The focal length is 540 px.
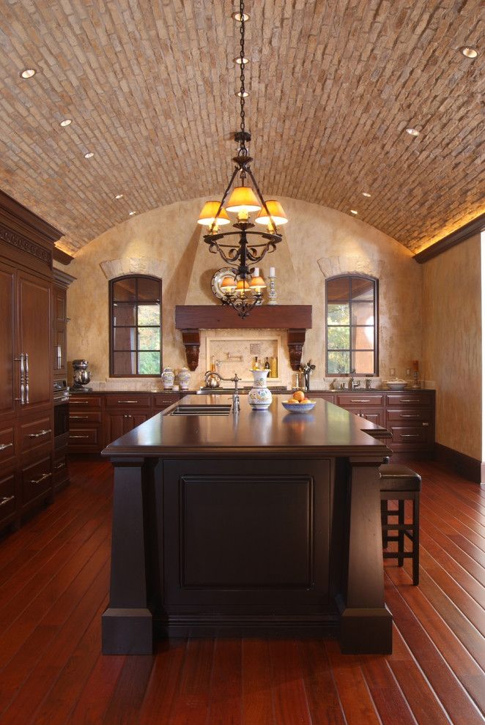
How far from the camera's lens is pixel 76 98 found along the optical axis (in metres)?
4.68

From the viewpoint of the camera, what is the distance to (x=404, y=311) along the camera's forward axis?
316 inches

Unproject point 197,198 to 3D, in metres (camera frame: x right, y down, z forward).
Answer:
(-0.66, -2.43, 8.01)

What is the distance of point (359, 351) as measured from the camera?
26.8 ft

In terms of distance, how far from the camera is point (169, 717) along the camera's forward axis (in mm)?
2016

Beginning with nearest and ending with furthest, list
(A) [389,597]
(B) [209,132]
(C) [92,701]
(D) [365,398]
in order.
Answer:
(C) [92,701] → (A) [389,597] → (B) [209,132] → (D) [365,398]

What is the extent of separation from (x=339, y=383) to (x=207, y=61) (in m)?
4.72

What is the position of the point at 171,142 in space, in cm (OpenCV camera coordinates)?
(-79, -247, 609)

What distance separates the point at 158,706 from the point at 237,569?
2.30 ft

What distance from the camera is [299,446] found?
8.19 ft

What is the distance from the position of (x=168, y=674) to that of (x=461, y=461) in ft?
16.7

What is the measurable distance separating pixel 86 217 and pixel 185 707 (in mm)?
6327

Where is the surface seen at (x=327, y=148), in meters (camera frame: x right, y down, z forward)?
(0.96, -2.42, 6.13)

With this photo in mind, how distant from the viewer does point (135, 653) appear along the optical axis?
2475 mm

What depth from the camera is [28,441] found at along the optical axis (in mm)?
4621

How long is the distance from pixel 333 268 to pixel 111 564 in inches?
248

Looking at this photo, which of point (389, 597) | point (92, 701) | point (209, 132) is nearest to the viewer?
point (92, 701)

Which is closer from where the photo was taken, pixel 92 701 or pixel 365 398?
pixel 92 701

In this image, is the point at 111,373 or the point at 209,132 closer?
the point at 209,132

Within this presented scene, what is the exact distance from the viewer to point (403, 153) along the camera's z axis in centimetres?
561

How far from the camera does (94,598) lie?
3.09 metres

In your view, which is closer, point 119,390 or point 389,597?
point 389,597

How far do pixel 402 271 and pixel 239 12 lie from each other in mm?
4763
